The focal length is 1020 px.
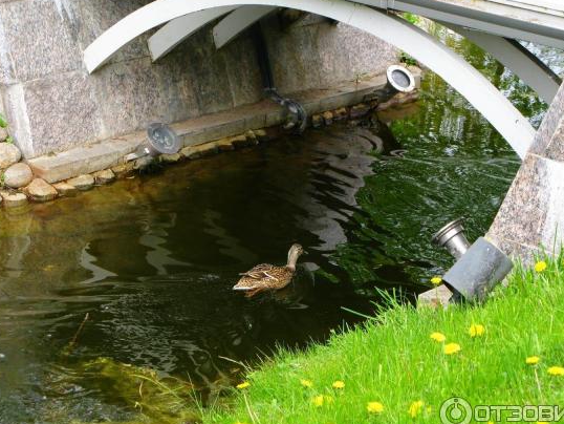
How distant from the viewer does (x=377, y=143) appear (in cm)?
1193

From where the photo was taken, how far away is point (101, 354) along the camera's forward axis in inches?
283

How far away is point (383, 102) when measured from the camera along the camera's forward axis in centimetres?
1334

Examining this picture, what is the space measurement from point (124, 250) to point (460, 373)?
17.4ft

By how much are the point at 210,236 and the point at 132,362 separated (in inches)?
95.0

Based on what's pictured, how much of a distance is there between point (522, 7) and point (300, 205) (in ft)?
12.2

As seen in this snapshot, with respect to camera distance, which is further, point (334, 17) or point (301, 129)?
point (301, 129)

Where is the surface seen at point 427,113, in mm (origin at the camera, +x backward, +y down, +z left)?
(-13116, -1258, -1863)

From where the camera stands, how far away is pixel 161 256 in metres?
8.86

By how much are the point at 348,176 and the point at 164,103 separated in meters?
2.26

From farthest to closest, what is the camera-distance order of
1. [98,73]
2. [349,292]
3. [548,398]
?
1. [98,73]
2. [349,292]
3. [548,398]

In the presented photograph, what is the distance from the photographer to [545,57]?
14.2 m

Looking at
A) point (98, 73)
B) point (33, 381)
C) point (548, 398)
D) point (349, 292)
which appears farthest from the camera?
point (98, 73)

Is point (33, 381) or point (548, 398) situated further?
point (33, 381)

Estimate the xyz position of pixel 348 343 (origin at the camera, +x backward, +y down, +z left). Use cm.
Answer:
(-542, 70, -35)

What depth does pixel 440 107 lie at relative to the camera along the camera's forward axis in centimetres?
1333

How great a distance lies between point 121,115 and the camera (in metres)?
11.0

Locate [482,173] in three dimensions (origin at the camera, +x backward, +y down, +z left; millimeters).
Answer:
(-10560, -395, -2073)

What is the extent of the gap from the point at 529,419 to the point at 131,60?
8206mm

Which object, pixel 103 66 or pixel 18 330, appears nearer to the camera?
pixel 18 330

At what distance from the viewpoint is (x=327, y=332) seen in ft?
24.6

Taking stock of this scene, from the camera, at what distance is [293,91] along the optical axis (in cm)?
1280

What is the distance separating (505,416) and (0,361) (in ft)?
14.3
